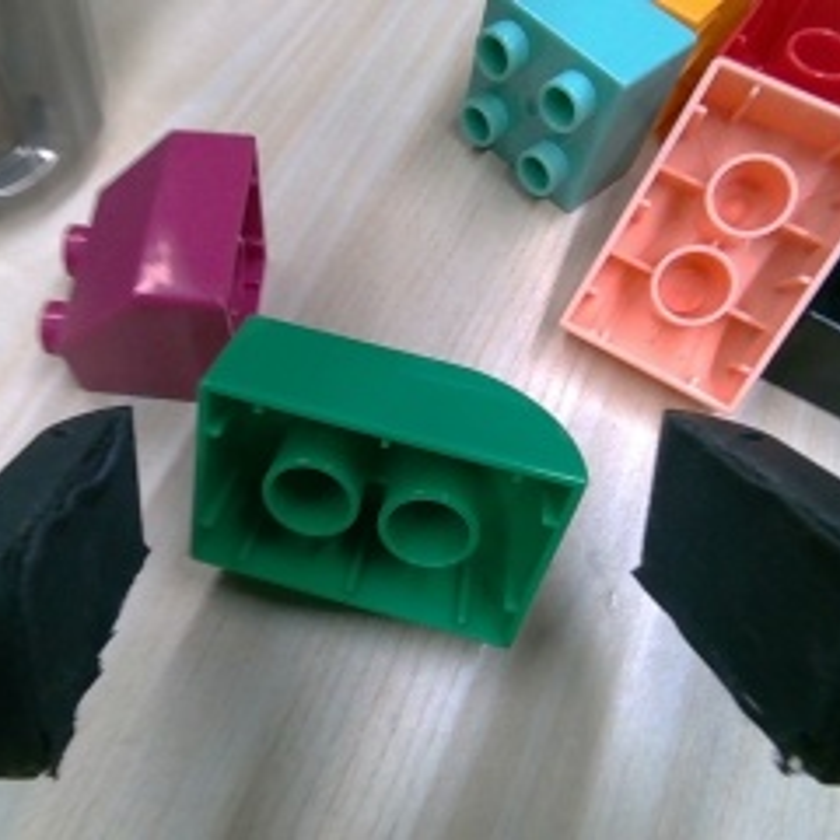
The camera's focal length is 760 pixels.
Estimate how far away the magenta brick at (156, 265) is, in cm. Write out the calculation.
Actual size ≈ 4.3 cm
Endpoints: (138, 393), (176, 130)
Size in pixels = √((176 − 138)² + (393 − 130)²) = 266 px
Distance = focal length × actual size ÷ size in pixels = 760 × 4.3 ÷ 266 = 12.3 cm
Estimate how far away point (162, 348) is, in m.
0.120
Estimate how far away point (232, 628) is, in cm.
11.7
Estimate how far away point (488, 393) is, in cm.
9.0
